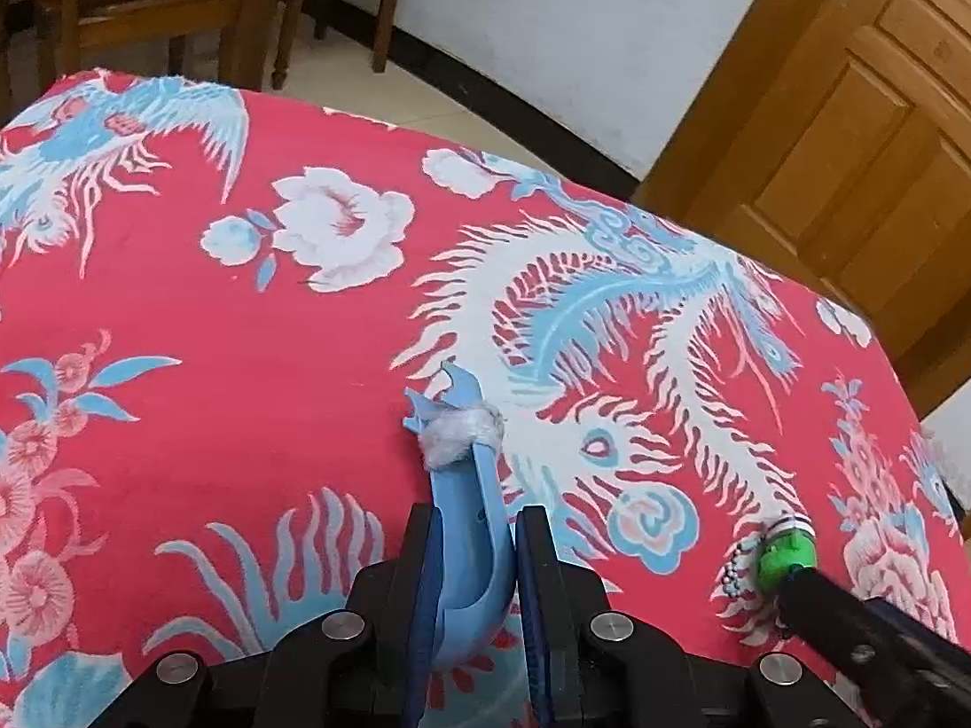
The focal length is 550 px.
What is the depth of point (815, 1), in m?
0.912
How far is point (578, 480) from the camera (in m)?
0.167
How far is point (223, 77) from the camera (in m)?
0.903
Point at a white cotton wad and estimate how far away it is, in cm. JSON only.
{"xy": [453, 430], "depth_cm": 14.7}
